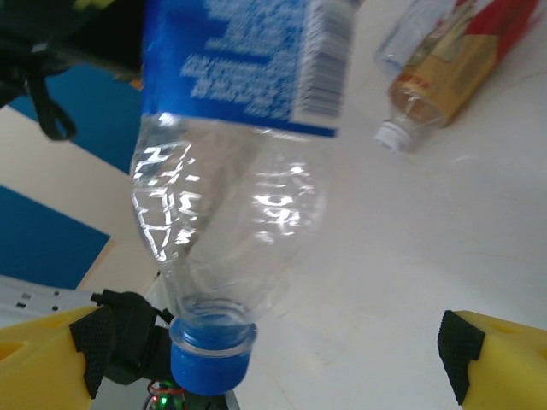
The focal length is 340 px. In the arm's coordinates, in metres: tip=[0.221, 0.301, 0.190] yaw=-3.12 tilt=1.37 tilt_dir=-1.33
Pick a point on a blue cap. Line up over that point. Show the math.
Blue cap: pixel (214, 359)
Going straight down, the gripper lands: below the picture
Gap right in the picture ~ -0.037 m
Gap up in the picture ~ 0.002 m
Picture right, in the arm's axes = (cos(yaw), sin(yaw)) = (cos(-3.12), sin(-3.12)) = (-1.000, -0.022)
Picture up, in the arm's axes = (-sin(yaw), cos(yaw)) = (0.022, -1.000)
Move = gap right * picture right + gap up * picture up = -0.037 * (-1.000, -0.022) + 0.002 * (0.022, -1.000) = (0.037, -0.001) m
New position = tip + move = (0.221, 0.301) + (0.037, -0.001) = (0.258, 0.300) m
Length of the move = sqrt(0.037**2 + (-0.001)**2) = 0.037 m
Lined up before the move (within 0.02 m)? 0.037 >= 0.02, so no
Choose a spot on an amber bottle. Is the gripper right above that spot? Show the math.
Amber bottle: pixel (453, 60)
Going straight down, the gripper lands: below the picture
Gap right in the picture ~ 0.091 m
Gap up in the picture ~ 0.249 m
Picture right, in the arm's axes = (cos(yaw), sin(yaw)) = (cos(-3.12), sin(-3.12)) = (-1.000, -0.022)
Picture up, in the arm's axes = (-sin(yaw), cos(yaw)) = (0.022, -1.000)
Move = gap right * picture right + gap up * picture up = 0.091 * (-1.000, -0.022) + 0.249 * (0.022, -1.000) = (-0.086, -0.251) m
New position = tip + move = (0.221, 0.301) + (-0.086, -0.251) = (0.135, 0.050) m
Length of the move = sqrt((-0.086)**2 + (-0.251)**2) = 0.265 m
Lined up (within 0.02 m)? 0.265 >= 0.02, so no
